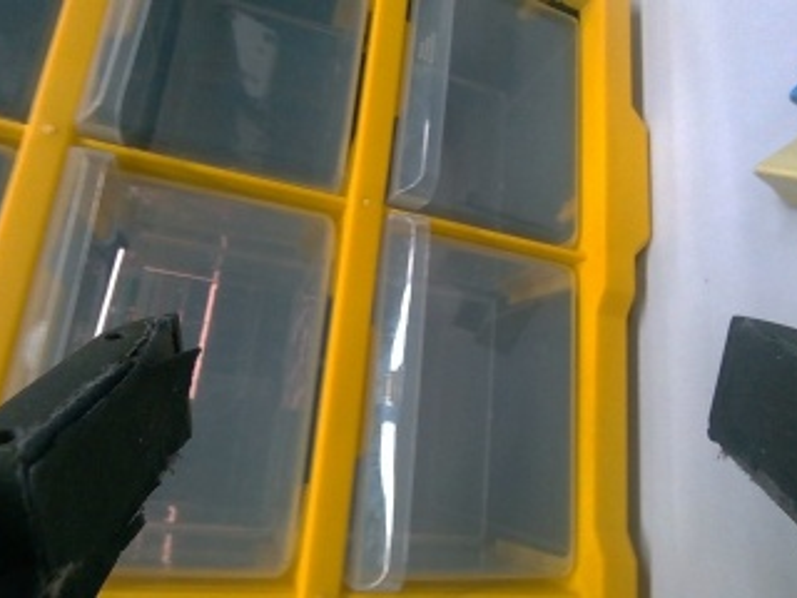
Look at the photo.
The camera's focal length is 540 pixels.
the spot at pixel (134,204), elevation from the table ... 184 mm
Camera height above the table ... 157 mm
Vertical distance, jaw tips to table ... 110 mm
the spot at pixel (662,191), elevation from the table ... 0 mm
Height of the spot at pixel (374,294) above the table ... 109 mm
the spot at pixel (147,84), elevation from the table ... 188 mm
